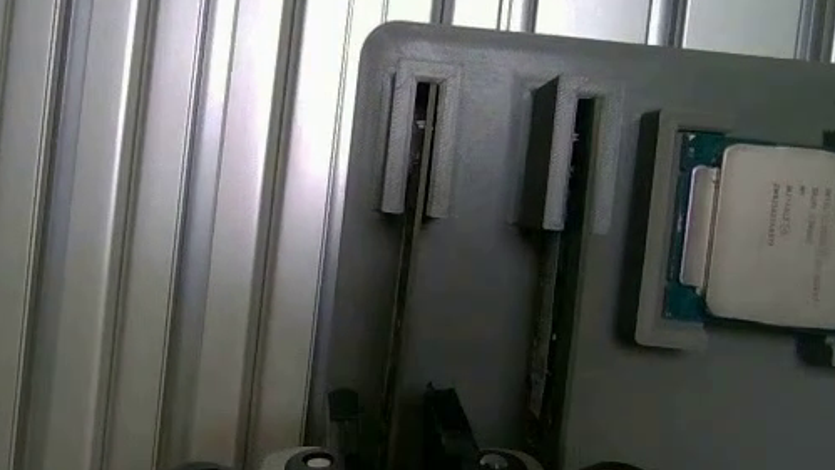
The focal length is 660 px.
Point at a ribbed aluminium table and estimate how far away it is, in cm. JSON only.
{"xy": [54, 224], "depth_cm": 18.4}
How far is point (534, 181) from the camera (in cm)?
15.8
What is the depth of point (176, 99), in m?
0.18
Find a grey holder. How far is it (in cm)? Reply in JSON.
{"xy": [471, 306], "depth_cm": 16.9}
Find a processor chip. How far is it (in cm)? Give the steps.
Pixel: (790, 231)
Edges: (778, 326), (802, 148)
Apparent span = sqrt((802 - 778)^2 + (326 - 148)^2) = 180 px
Real span ≈ 4.2 cm
Distance from the camera = focal length * real span / apparent span = 660 * 4.2 / 180 = 15.4 cm
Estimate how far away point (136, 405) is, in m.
0.18
